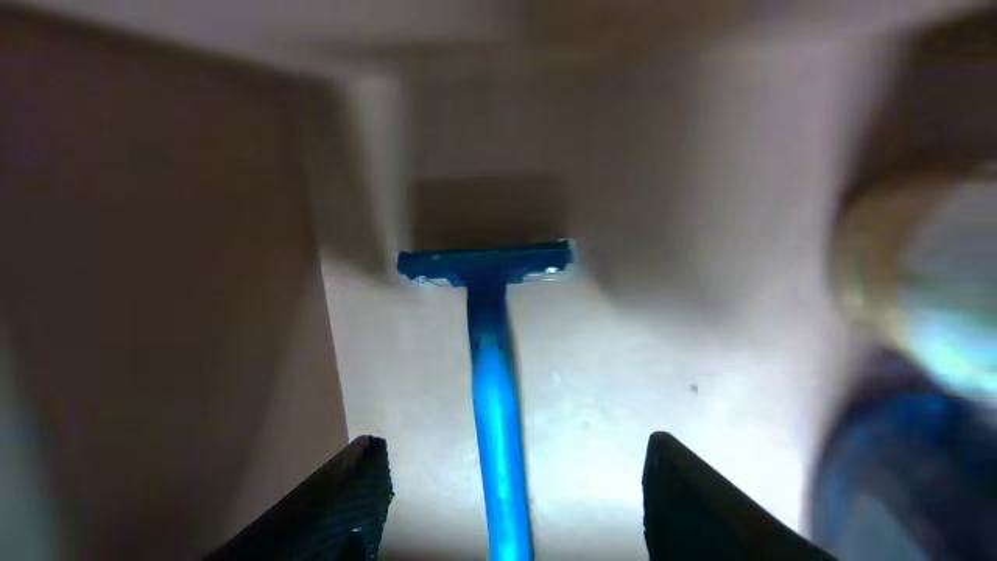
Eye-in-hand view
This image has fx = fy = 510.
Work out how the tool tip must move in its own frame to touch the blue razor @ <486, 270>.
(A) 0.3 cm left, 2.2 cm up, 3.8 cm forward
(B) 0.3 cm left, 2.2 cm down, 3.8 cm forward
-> A
